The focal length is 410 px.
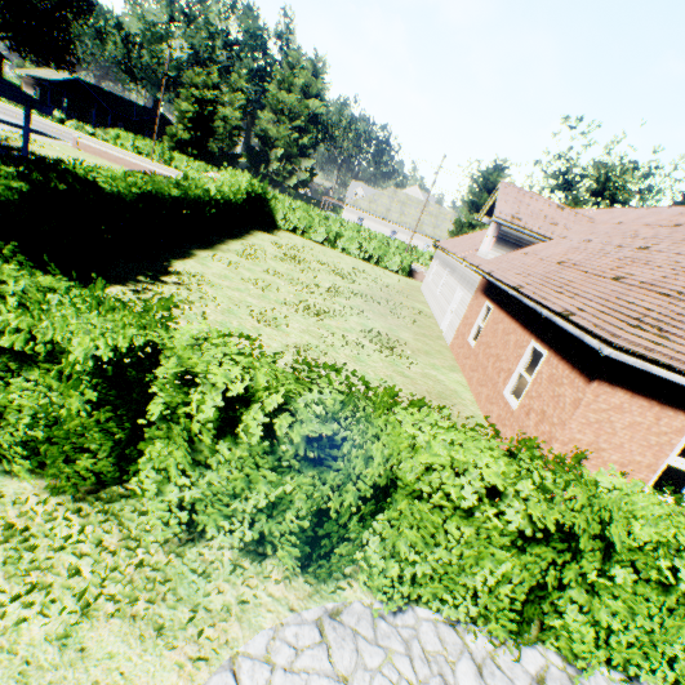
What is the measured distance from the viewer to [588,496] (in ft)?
14.2

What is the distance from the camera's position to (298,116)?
77453 millimetres

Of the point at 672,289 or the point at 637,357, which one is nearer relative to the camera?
the point at 637,357

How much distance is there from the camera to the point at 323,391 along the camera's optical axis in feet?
15.1

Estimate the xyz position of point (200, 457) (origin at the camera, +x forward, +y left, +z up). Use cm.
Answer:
(438, 150, -123)

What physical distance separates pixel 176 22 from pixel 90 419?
3952 inches

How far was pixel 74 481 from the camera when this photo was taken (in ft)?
14.6

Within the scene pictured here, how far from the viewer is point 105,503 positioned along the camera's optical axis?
476 centimetres

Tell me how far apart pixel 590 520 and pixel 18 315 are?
18.7 ft

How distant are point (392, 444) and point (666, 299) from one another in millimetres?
6971

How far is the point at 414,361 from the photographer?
14.0 m

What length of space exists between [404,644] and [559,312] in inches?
290

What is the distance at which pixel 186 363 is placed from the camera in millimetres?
4020

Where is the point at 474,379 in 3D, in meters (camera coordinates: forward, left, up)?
(13.26, -4.31, -1.24)

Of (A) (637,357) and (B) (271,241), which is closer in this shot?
(A) (637,357)

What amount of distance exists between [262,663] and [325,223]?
33.3m

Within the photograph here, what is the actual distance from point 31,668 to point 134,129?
251 ft

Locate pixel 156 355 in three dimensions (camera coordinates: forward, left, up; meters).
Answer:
(4.82, 2.12, -0.16)

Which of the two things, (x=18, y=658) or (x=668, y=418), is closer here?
(x=18, y=658)

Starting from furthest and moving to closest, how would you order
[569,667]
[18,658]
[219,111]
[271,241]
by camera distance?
[219,111] > [271,241] > [569,667] > [18,658]

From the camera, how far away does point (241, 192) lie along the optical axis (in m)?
27.2

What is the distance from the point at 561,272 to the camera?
11.9 m

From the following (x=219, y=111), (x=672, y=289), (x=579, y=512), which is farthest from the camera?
(x=219, y=111)
